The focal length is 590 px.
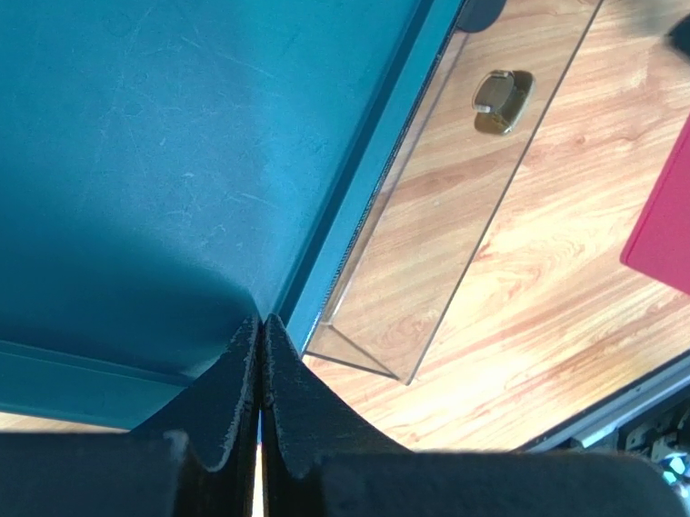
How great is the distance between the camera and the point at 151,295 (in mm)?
127

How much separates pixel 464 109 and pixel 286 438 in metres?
0.324

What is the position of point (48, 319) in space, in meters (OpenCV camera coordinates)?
(-0.062, 0.013, 0.115)

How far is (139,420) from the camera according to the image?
0.133 m

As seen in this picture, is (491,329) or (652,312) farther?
(652,312)

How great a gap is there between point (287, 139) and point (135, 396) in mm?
68

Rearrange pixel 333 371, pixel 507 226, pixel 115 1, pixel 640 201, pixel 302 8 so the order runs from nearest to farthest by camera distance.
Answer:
pixel 115 1 < pixel 302 8 < pixel 333 371 < pixel 507 226 < pixel 640 201

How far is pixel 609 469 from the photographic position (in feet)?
0.116

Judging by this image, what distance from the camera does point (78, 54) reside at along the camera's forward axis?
10.2 centimetres

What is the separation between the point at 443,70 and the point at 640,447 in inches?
18.28

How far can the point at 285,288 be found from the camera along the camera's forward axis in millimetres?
147

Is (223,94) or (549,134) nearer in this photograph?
(223,94)

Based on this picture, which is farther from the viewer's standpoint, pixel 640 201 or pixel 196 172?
pixel 640 201

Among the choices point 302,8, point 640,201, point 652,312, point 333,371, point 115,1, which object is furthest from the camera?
point 652,312

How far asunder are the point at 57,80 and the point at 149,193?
2.8cm

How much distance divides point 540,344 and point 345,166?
1.309 feet

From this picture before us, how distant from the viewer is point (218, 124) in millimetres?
122

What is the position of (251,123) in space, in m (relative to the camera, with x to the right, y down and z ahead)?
(-0.021, -0.029, 0.126)

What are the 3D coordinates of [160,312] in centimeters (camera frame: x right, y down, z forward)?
(-4.2, 1.2, 12.9)

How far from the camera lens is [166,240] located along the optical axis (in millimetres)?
124

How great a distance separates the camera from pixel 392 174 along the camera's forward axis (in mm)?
358

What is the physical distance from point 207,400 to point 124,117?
5.8 cm

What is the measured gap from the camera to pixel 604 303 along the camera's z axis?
0.528 m
